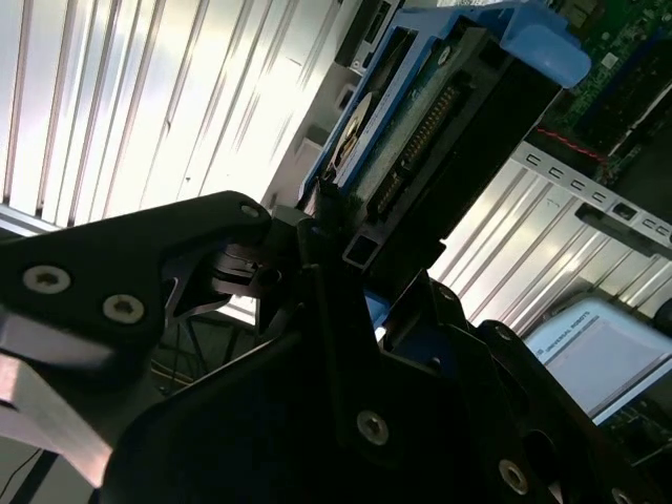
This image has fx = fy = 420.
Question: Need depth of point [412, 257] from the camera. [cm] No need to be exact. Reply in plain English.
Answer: From the viewpoint of this photo, point [412, 257] is 12 centimetres away.

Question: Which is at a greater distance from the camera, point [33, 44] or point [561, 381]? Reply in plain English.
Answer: As for point [33, 44] and point [561, 381], the farther away is point [561, 381].

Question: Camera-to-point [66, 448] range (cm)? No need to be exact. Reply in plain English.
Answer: Measured from the camera, point [66, 448] is 7 centimetres away.

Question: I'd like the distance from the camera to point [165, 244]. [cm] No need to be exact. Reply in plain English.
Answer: From the lens, point [165, 244] is about 8 centimetres away.

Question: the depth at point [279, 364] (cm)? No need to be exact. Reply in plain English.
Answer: The range from the camera to point [279, 364] is 8 centimetres.

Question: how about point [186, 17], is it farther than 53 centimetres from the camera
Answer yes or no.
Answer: no

